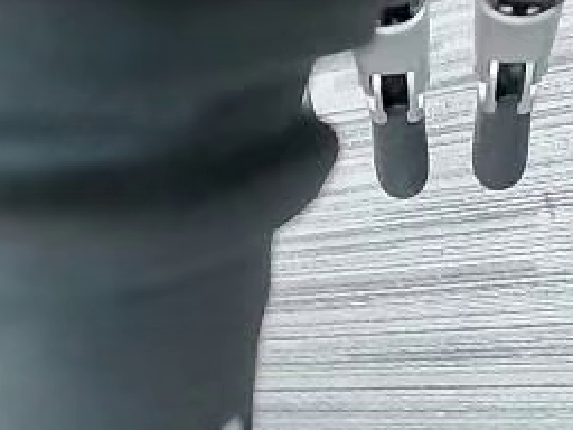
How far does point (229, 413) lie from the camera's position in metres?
0.072

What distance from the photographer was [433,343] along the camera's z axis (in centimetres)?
68.5

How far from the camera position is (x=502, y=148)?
0.617ft

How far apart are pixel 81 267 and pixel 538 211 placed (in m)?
0.704

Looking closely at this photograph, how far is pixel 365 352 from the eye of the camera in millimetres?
714

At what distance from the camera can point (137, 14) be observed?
54 mm

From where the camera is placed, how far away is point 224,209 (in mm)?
61

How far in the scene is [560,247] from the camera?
67.8 cm

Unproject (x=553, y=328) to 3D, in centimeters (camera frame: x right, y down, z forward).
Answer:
(25.1, 10.3, 63.8)

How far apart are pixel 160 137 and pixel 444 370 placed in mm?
647

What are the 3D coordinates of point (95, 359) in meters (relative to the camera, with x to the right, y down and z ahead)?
(-0.016, 0.012, 0.062)

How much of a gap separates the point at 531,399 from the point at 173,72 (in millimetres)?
627

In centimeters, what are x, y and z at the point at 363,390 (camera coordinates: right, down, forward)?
(7.7, 17.5, 69.3)

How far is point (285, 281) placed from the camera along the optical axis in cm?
80.7

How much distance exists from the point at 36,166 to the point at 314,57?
25 mm

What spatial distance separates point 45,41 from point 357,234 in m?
0.748

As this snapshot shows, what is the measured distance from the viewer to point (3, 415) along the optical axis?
63 mm
